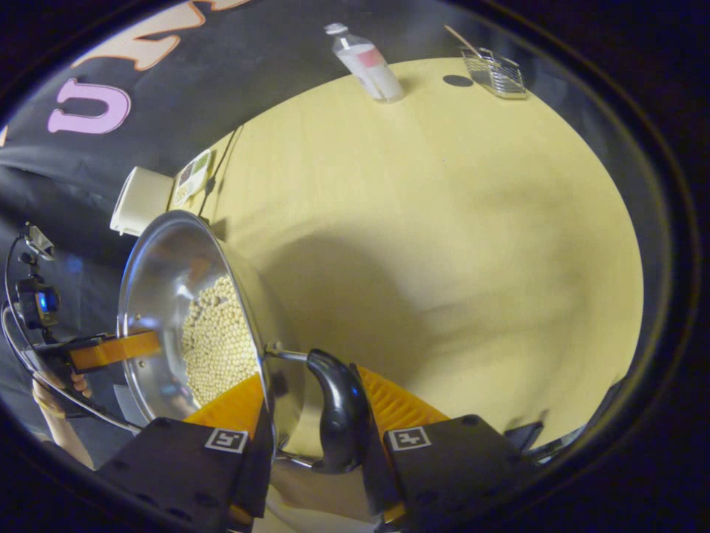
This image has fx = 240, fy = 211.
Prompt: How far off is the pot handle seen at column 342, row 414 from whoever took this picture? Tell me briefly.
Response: I'd estimate 8.1 centimetres.

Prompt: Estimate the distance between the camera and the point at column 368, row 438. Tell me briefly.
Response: About 6.7 centimetres.

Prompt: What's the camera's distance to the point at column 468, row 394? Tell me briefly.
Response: 12.1 centimetres from the camera.

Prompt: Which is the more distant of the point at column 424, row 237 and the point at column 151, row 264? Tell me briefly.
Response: The point at column 151, row 264 is the farther one.

